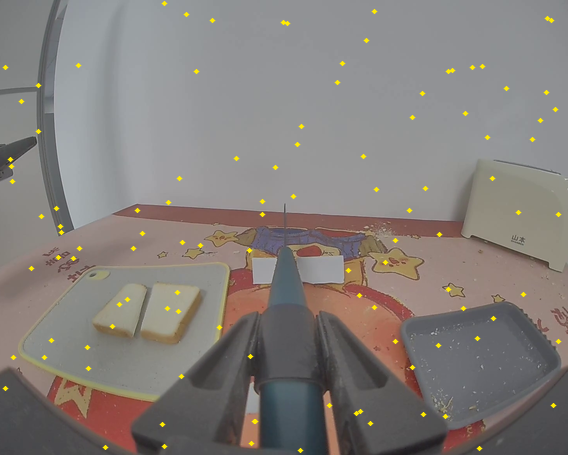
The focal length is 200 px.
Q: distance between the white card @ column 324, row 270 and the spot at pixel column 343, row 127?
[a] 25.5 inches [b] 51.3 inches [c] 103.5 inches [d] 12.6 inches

[d] 12.6 inches

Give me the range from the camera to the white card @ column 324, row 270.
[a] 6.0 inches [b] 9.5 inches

[b] 9.5 inches

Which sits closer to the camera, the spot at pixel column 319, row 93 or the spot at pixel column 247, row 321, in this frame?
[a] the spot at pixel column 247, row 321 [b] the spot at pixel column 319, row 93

[a] the spot at pixel column 247, row 321

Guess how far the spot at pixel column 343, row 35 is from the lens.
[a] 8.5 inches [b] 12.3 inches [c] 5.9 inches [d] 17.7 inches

[b] 12.3 inches

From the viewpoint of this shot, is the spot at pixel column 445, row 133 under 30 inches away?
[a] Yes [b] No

[a] Yes

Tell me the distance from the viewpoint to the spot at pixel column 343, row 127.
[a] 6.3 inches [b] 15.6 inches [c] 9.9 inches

[b] 15.6 inches

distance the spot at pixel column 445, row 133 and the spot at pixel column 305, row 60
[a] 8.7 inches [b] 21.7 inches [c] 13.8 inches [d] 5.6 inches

[c] 13.8 inches

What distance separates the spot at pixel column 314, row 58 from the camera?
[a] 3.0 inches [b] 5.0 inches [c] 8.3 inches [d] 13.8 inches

[d] 13.8 inches

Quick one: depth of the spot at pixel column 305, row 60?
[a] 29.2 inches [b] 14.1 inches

[b] 14.1 inches

